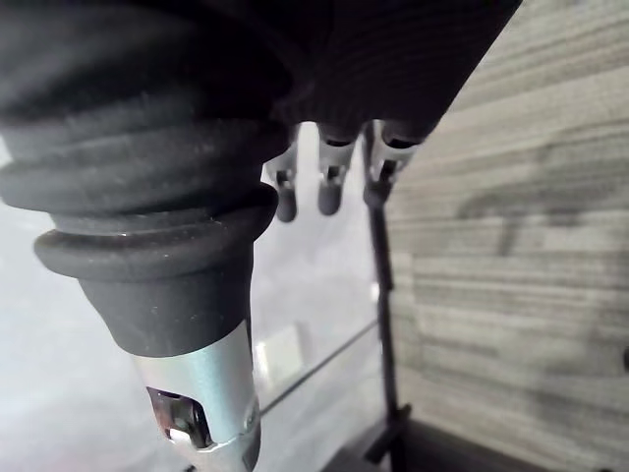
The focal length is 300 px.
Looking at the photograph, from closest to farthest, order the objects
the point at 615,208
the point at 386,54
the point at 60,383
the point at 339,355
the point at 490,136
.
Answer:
the point at 386,54 < the point at 60,383 < the point at 615,208 < the point at 490,136 < the point at 339,355

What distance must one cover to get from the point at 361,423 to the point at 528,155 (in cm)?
63.2

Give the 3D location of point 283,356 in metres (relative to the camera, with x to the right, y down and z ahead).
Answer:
(-0.038, 0.182, 0.496)

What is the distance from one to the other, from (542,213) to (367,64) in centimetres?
58.6

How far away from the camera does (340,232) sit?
612 mm

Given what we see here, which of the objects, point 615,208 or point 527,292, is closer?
point 615,208

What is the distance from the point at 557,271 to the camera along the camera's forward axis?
20.08 inches

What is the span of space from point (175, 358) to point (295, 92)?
0.204 ft

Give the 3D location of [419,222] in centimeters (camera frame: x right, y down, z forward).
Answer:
(24.9, -5.5, 65.5)

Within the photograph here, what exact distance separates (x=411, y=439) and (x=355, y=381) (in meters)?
0.248

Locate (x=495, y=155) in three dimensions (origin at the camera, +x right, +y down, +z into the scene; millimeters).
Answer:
(336, -163, 526)

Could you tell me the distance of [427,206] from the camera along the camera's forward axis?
2.076 ft

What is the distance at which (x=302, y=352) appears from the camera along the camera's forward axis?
529mm

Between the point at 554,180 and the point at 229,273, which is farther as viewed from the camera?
the point at 554,180

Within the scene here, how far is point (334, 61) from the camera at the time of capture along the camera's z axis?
0.062 m

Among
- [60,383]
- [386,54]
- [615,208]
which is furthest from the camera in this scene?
[615,208]

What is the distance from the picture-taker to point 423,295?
2.279 feet

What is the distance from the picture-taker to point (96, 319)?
305mm

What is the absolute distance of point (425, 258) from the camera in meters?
0.668

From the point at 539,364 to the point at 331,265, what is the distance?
0.438 meters

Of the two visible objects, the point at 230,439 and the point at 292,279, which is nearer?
the point at 230,439

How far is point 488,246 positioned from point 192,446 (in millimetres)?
628

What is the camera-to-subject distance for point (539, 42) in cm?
44.6
